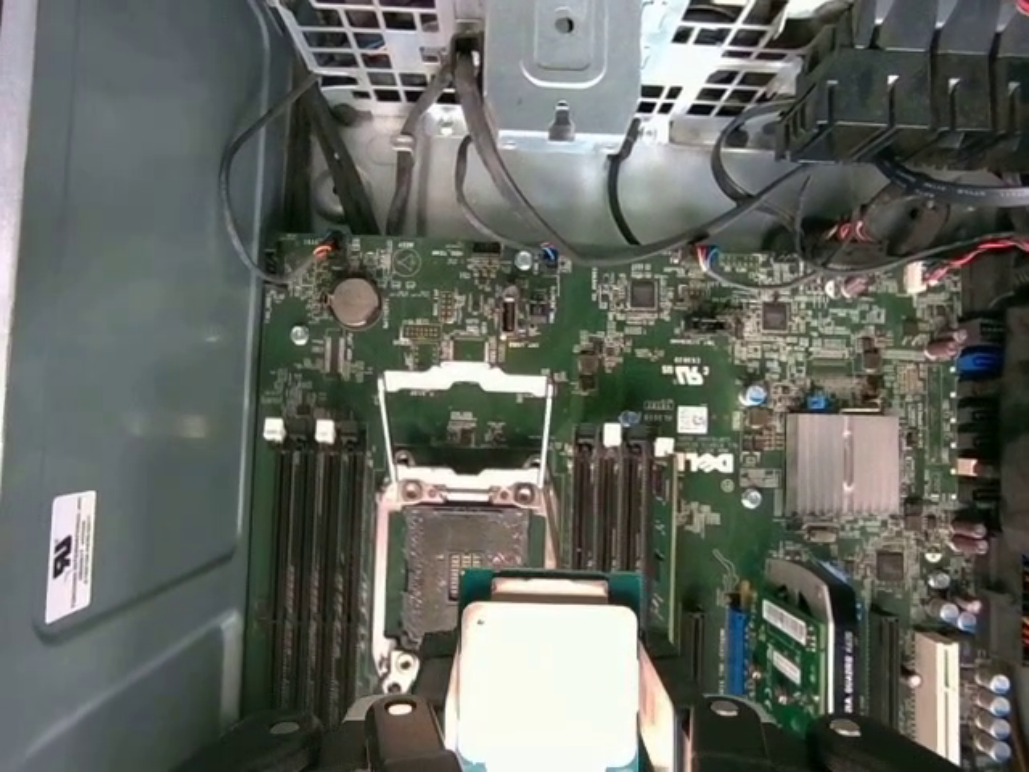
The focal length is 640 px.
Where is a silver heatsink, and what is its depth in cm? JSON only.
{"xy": [841, 457], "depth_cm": 26.1}
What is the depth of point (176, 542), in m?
0.209
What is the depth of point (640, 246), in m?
0.270
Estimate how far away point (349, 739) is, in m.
0.102
